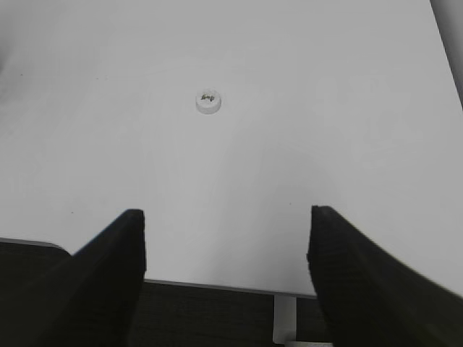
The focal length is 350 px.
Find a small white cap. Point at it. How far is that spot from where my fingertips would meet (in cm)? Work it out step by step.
Where the fingertips would meet: at (229, 234), depth ≈ 12.1 cm
Small white cap: at (207, 99), depth ≈ 43.2 cm
Forward = object depth - fingertip depth = 43.2 - 12.1 = 31.1 cm
Right of the fingertips ≈ -2.9 cm
Down from the fingertips ≈ -9.9 cm
Straight-line distance = sqrt(forward^2 + right^2 + down^2) = sqrt(31.1^2 + (-2.9)^2 + (-9.9)^2) = 32.8 cm
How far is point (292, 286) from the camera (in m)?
0.334
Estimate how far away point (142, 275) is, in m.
0.116
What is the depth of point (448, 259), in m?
0.351
